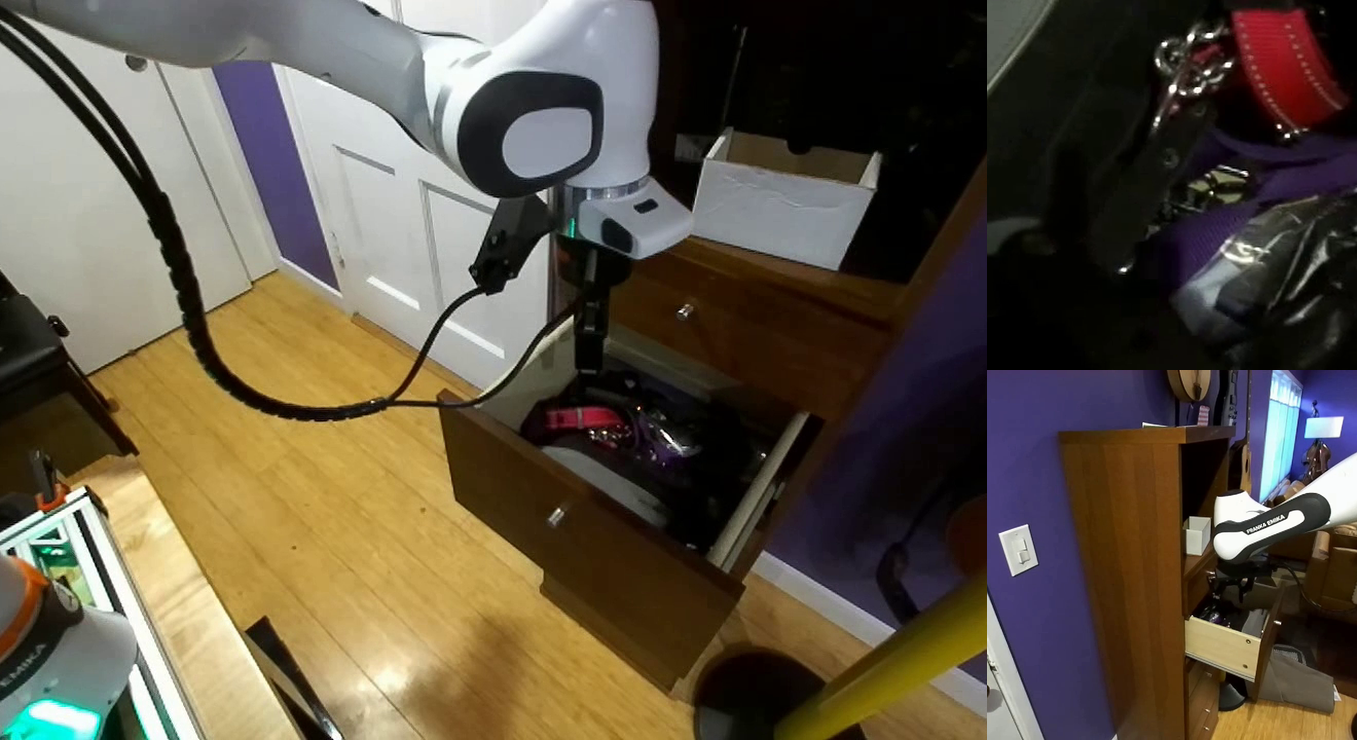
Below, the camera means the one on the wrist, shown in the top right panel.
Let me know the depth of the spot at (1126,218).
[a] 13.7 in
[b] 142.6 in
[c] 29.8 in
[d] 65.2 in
a

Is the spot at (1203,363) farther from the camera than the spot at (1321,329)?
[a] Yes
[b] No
b

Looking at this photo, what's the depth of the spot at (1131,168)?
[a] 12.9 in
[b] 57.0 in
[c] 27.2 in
a

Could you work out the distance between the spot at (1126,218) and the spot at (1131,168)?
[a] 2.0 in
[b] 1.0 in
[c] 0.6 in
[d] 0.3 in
b

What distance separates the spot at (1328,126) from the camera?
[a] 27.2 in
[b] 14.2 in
b

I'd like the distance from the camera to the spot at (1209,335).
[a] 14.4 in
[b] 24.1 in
a

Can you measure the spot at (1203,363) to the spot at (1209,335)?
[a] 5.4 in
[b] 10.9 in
b

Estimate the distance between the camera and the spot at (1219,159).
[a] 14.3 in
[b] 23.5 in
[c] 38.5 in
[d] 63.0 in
a

